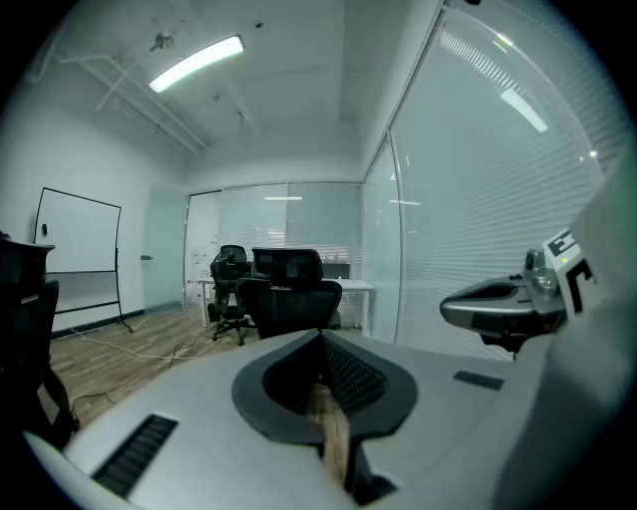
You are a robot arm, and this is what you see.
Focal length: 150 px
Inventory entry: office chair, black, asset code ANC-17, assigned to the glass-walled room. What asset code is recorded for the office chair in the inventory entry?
The recorded asset code is ANC-17.
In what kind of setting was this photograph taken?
The photograph was taken in an office room with white walls and glass partitions.
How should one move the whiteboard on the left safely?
One should hold its frame with both hands and keep its feet clear of the cables on the floor.
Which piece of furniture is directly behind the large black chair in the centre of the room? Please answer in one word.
Desk
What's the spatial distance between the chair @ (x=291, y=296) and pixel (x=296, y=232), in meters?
1.89
